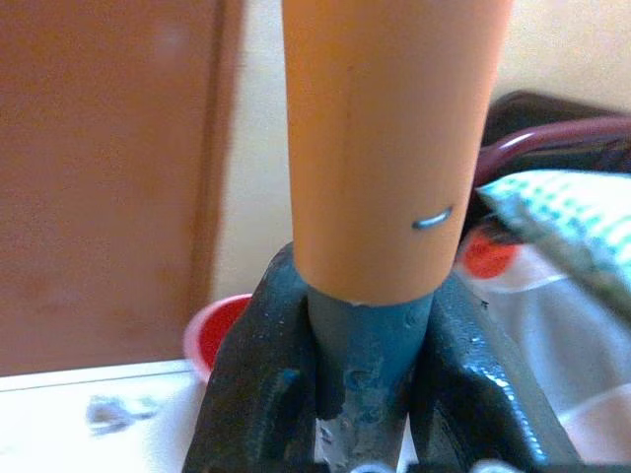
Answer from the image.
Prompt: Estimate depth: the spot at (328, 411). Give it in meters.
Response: 0.074 m

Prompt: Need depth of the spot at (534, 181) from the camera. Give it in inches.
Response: 29.2 in

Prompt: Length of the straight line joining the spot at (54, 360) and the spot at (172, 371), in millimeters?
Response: 248 mm

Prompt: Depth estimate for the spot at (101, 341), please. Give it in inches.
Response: 34.9 in

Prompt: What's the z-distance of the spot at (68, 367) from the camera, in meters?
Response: 0.897 m

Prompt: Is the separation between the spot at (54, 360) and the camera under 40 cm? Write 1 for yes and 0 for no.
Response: 0

